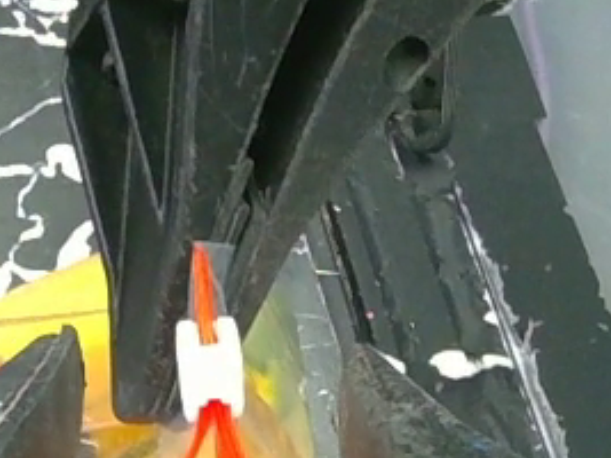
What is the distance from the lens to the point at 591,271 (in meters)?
0.489

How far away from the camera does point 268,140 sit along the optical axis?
6.87 inches

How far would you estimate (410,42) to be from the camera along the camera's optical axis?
0.171 meters

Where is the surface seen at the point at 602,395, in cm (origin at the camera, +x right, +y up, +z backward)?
(13.4, -7.6, -46.3)

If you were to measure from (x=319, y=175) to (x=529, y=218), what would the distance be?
336 millimetres

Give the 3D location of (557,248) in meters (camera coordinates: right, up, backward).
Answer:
(0.120, -0.010, -0.489)

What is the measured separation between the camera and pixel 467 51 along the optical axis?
0.526 m

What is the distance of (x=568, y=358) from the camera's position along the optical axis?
465mm

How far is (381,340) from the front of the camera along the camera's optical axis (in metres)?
0.451

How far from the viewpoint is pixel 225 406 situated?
15.9 cm

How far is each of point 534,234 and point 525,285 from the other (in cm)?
2.8

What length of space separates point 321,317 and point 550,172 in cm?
14.5

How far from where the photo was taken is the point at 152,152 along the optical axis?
0.589 ft

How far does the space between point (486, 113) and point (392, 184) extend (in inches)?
2.65

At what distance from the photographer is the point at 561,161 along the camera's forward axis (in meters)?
0.512

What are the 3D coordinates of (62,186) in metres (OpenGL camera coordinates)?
(-0.111, 0.019, -0.444)

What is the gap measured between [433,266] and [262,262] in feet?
1.001
